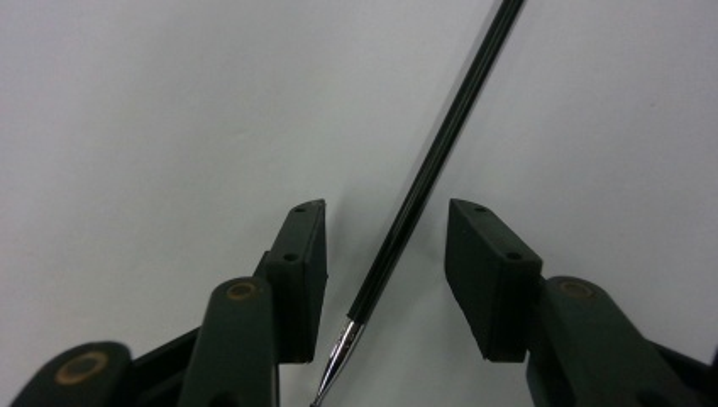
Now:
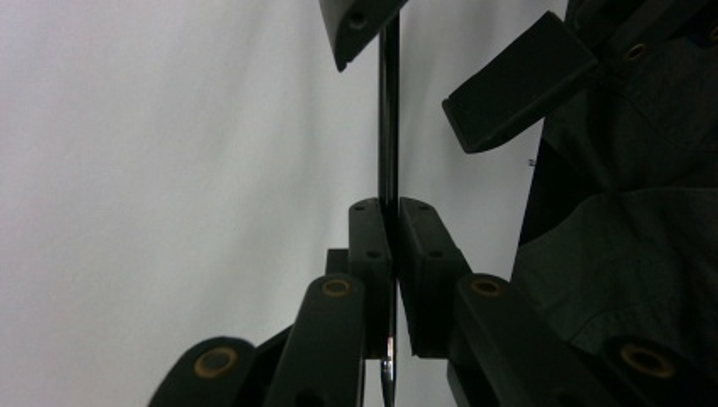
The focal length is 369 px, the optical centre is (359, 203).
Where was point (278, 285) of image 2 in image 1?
[640, 63]
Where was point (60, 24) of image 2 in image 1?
out of view
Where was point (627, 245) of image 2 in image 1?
out of view
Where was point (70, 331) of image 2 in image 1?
[371, 52]
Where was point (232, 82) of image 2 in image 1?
out of view
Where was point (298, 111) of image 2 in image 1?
out of view
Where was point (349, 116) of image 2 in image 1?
out of view
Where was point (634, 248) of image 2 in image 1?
out of view
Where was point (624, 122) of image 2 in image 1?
out of view
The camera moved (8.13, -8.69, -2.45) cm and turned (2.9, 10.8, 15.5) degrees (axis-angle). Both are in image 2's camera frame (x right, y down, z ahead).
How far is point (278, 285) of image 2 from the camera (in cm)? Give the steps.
Same point in image 1: (640, 63)
Lens distortion: small
With the camera's turn undone = (640, 63) rotated by (-2.9, -10.8, -15.5) degrees = (502, 44)
Disparity in y = 44 - 285 = -241 px
Pixels from centre = 44 - 203 = -159 px
Depth = (focal length * move down - pixels from centre * move ahead) / disparity = (369 * (-8.69) - (-159) * (-2.45)) / (-241) = (-3206.61 - 389.55) / (-241) = -3596.16 / (-241) = 14.9 cm
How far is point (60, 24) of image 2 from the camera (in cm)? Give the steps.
Same point in image 1: out of view, so can't triangulate
Depth by eye: about 14.3 cm
